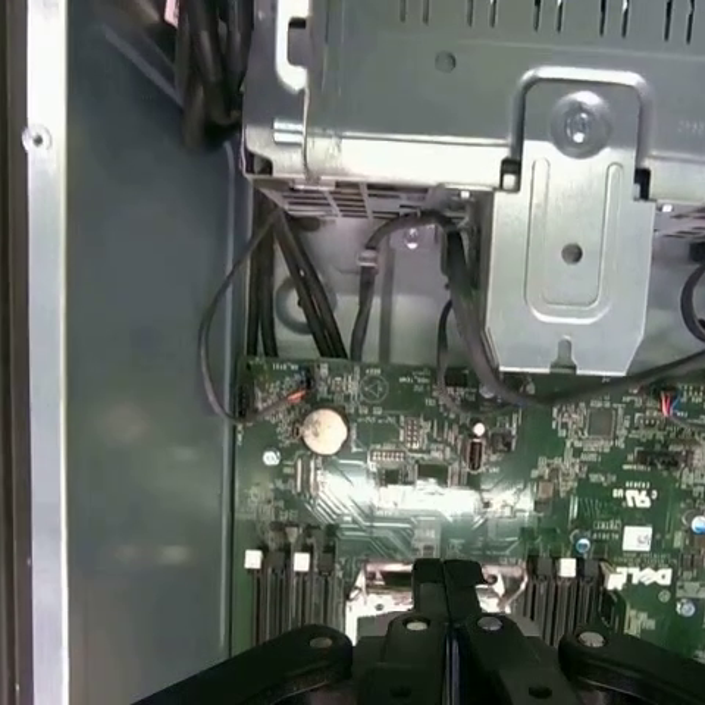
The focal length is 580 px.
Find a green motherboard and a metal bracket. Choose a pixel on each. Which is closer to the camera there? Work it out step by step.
Green motherboard: at (602, 510), depth ≈ 26.9 cm
Metal bracket: at (573, 228), depth ≈ 17.2 cm
Comparison: 17.2 < 26.9
Closer: metal bracket
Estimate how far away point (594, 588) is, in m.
0.267
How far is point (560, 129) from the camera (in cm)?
16.9
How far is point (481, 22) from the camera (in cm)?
16.5
